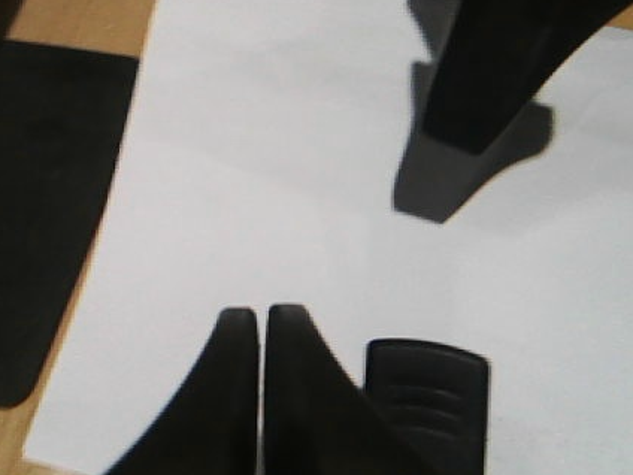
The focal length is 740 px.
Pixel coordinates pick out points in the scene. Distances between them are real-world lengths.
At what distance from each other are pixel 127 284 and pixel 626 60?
23.0 cm

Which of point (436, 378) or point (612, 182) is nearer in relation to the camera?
point (436, 378)

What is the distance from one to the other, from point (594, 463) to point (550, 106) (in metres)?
0.141

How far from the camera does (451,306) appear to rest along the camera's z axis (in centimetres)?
28.5

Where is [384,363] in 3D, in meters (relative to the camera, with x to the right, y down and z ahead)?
(0.018, 0.034, 0.204)

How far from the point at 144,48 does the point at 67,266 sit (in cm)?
11.9

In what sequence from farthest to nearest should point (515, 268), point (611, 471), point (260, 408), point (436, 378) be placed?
1. point (515, 268)
2. point (611, 471)
3. point (436, 378)
4. point (260, 408)

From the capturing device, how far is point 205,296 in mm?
291

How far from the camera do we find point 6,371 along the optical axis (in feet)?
0.960

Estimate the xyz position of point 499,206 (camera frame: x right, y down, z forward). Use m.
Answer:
(0.072, -0.012, 0.300)

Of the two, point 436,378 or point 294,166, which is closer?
point 436,378

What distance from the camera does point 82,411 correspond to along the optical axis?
0.933ft

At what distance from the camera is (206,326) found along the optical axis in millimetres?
287

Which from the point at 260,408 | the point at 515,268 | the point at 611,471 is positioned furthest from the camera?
the point at 515,268

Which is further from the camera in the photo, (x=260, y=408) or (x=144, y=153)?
(x=144, y=153)

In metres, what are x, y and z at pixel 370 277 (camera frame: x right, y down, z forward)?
(0.021, 0.015, 0.292)

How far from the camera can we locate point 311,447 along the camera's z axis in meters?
0.080

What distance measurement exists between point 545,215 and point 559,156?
0.092 feet

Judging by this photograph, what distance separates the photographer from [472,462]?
205 mm

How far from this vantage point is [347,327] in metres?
0.285

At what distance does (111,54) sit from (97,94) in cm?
2.4

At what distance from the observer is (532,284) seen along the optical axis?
28.7cm

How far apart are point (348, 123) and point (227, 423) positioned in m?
0.248
